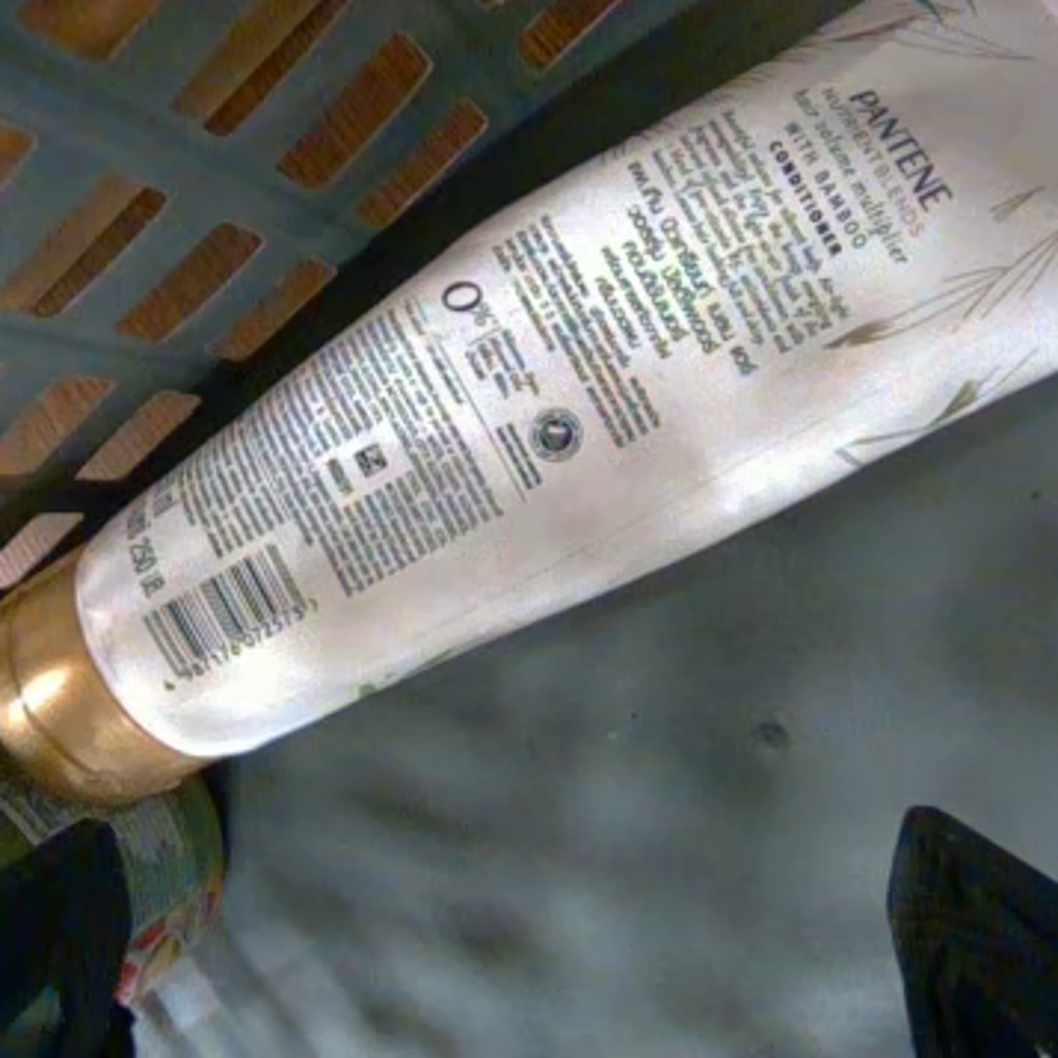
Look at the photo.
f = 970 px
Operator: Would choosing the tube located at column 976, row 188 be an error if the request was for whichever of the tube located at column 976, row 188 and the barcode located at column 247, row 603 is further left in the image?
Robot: Yes.
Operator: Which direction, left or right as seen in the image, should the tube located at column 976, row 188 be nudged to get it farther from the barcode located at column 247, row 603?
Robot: Right.
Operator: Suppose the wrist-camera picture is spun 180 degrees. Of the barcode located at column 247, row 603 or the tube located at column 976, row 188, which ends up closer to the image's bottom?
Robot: The tube.
